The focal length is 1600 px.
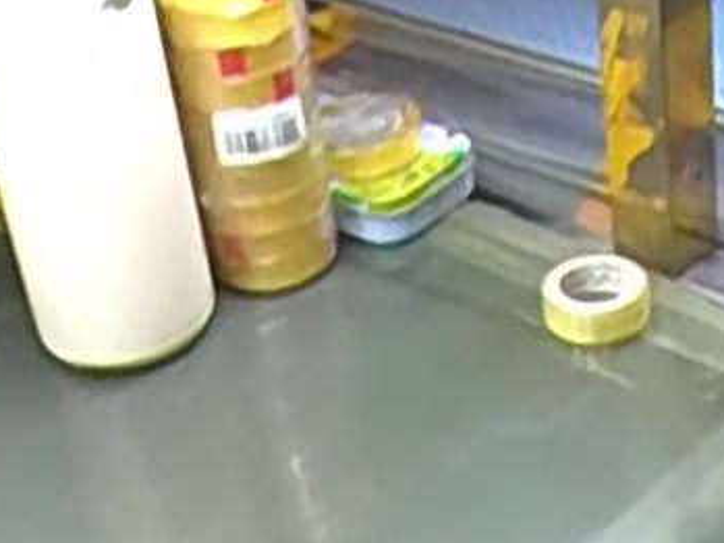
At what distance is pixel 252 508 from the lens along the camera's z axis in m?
0.628

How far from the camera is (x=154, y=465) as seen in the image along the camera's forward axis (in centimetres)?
59.0

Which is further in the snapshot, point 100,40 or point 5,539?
point 5,539

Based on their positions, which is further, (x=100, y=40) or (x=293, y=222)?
(x=293, y=222)

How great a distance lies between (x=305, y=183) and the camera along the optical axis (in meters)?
0.573

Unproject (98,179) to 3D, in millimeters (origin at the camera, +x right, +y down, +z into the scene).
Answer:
(-84, -30, 521)

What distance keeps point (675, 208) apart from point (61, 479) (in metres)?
0.239

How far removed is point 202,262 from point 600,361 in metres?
0.143

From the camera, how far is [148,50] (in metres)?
0.517

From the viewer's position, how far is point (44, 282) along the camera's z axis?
0.552 meters

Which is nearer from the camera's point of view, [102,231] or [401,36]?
[102,231]

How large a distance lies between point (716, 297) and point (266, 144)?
165 mm

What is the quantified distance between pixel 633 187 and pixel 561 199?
0.069 meters

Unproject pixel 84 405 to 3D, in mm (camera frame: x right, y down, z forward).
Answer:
(-97, 47, 568)

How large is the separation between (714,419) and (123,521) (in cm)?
22.6

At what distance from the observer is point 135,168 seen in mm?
530

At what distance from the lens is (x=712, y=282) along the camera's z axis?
556 mm

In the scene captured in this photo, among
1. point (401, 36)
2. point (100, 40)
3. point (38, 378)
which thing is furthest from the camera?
point (401, 36)

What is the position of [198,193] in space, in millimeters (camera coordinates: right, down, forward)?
(-57, -27, 564)

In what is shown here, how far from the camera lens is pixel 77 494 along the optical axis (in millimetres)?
588

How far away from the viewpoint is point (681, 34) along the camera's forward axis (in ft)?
1.661

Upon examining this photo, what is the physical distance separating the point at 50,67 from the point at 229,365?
13.7 centimetres

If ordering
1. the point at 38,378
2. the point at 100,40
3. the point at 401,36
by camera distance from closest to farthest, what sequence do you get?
the point at 100,40 → the point at 38,378 → the point at 401,36
